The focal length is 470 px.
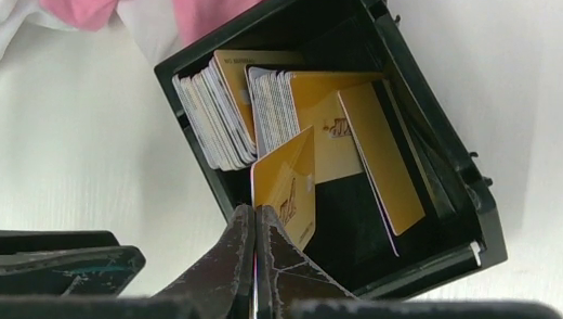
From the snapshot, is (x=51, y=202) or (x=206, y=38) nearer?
(x=206, y=38)

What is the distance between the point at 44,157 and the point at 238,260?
1.020 feet

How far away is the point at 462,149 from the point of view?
0.719 feet

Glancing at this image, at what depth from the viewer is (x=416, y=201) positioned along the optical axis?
0.277m

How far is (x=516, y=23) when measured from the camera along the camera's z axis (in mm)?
286

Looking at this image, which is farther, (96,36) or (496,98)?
(96,36)

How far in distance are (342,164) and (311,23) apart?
0.280 feet

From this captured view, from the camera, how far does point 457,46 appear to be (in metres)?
0.293

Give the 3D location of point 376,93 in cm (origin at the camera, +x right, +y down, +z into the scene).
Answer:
(5.7, -3.9, 28.4)

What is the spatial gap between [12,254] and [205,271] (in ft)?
0.476

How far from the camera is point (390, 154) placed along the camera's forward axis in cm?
27.3

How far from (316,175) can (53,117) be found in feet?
0.746

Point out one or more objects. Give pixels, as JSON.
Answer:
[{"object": "gold card", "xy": [287, 183]}]

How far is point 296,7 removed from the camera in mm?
242

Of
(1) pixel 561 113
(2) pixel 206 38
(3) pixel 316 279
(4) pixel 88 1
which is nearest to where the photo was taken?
(3) pixel 316 279

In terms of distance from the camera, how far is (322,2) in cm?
25.2

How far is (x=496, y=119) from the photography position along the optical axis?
28.9cm

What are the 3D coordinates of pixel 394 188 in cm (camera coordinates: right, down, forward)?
(6.3, 1.6, 26.5)
